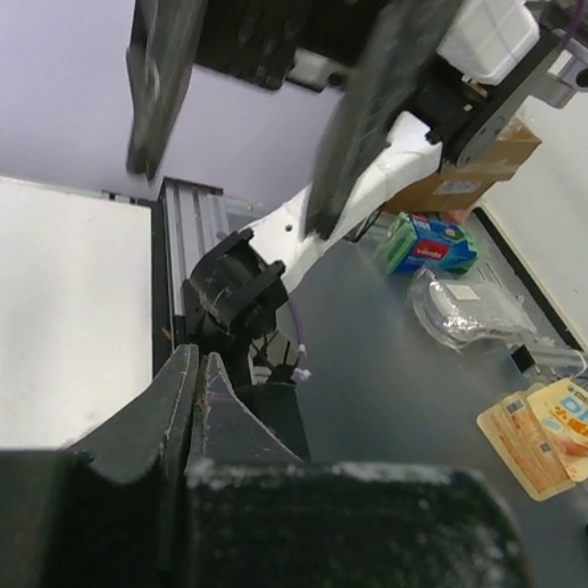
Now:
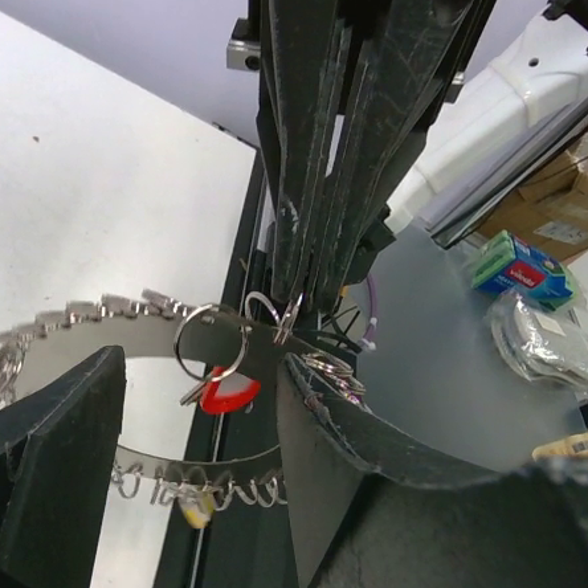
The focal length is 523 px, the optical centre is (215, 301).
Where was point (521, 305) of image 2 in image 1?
[434, 283]
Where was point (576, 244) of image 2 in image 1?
[473, 191]
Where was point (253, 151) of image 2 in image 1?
[148, 209]
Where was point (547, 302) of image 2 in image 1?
[458, 267]
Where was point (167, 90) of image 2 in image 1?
[48, 174]
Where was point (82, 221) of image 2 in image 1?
out of view
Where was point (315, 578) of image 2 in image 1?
on the gripper
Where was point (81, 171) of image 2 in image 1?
out of view
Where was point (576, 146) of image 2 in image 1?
hidden
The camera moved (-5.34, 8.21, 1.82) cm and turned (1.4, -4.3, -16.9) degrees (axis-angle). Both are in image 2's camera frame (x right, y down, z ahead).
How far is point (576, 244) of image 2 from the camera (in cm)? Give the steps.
Match in image 1: (473, 191)
Lens distortion: small
Without the rotation = (473, 191) rotated by (-1.4, 4.3, 16.9) degrees = (543, 288)
Disparity in y = 288 − 244 = 44 px
Pixels from centre = 288 − 301 = -13 px
Depth = (focal length × move down − pixels from centre × move ahead) ÷ disparity = (523 × 8.21 − (-13) × 1.82) ÷ 44 = (4293.83 − (-23.66)) ÷ 44 = 4317.49 ÷ 44 = 98.1 cm
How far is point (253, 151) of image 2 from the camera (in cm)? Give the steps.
Match in image 1: (148, 209)
Lens distortion: small
Without the rotation = (148, 209) rotated by (-1.4, 4.3, 16.9) degrees = (215, 213)
Disparity in y = 213 − 151 = 62 px
Pixels from centre = 213 − 301 = -88 px
Depth = (focal length × move down − pixels from centre × move ahead) ÷ disparity = (523 × 8.21 − (-88) × 1.82) ÷ 62 = (4293.83 − (-160.16)) ÷ 62 = 4453.99 ÷ 62 = 71.8 cm
